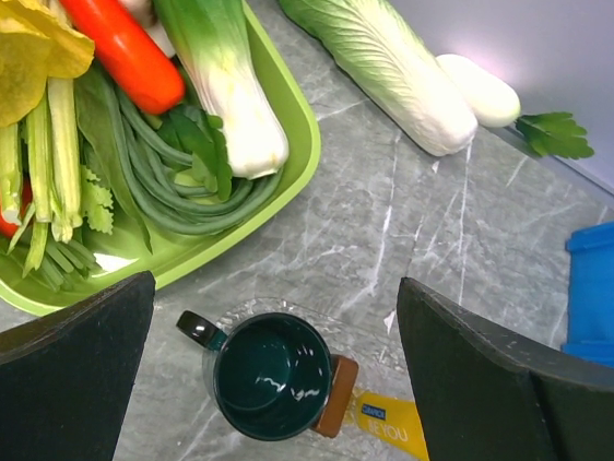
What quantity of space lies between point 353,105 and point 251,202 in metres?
0.20

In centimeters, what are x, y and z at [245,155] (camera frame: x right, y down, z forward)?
(-5.1, -6.1, 35.1)

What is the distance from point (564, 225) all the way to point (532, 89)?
18.3 cm

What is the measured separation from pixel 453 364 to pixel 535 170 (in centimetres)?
56.2

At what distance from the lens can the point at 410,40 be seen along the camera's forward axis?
0.44 meters

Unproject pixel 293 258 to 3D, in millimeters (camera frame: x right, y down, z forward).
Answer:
(-14, 28, 423)

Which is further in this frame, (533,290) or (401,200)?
(533,290)

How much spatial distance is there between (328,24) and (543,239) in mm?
376

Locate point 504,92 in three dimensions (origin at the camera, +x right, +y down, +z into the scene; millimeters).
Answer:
(244, -171, 537)

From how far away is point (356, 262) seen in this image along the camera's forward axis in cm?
44.8

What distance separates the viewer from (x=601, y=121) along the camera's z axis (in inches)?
21.46

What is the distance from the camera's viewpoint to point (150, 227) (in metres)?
0.37

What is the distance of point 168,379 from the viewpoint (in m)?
0.36

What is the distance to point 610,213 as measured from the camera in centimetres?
61.3

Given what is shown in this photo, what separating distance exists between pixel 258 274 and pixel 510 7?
385mm

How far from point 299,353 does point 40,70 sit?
0.942ft

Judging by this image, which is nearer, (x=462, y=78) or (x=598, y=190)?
(x=462, y=78)

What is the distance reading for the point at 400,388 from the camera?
0.43 meters

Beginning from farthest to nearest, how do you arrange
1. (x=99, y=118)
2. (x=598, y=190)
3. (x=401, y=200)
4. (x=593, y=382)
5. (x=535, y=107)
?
(x=598, y=190) > (x=535, y=107) > (x=401, y=200) > (x=99, y=118) > (x=593, y=382)

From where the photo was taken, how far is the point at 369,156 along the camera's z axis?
1.589 ft

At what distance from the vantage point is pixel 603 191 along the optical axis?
640 mm

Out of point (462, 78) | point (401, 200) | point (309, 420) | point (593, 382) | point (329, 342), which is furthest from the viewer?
point (462, 78)

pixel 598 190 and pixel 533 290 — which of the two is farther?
pixel 598 190
